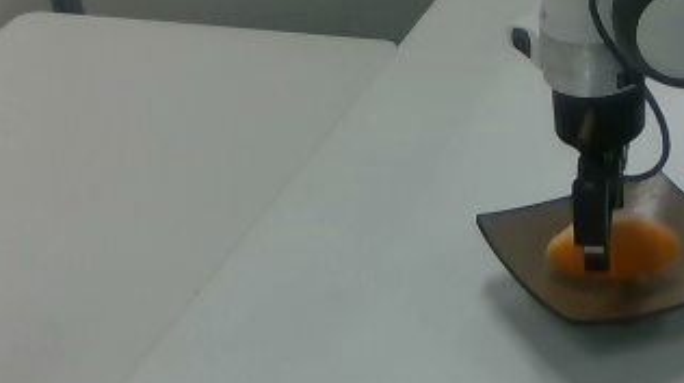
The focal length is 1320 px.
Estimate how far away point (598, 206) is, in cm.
107.5
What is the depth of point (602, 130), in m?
1.065
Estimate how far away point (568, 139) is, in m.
1.086
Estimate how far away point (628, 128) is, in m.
1.070
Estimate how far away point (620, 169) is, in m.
1.103
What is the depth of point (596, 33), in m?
1.001
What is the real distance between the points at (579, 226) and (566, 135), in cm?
7.5
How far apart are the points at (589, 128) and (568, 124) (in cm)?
1.9
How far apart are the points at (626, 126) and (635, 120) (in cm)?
1.0
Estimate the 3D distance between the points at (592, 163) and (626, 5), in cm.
20.5
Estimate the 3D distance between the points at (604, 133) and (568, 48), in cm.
8.4
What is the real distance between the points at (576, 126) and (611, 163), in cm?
5.4
